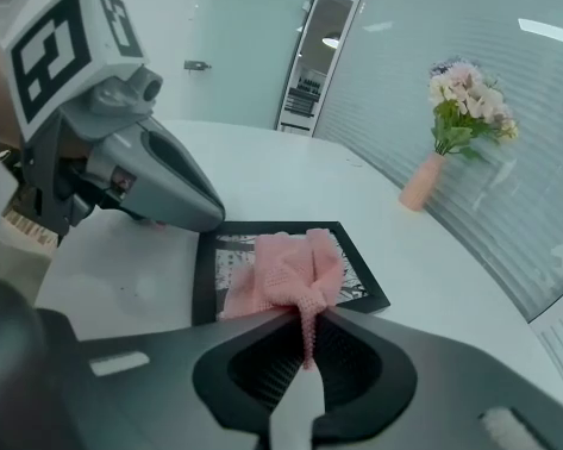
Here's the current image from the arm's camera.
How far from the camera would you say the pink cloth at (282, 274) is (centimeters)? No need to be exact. 12 centimeters
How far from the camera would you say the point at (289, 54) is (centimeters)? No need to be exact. 123 centimeters
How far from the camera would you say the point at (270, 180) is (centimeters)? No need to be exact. 28 centimeters
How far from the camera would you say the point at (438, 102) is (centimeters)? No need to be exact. 17 centimeters
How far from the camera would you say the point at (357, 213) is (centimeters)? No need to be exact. 26 centimeters
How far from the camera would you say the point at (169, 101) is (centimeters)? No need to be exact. 129 centimeters
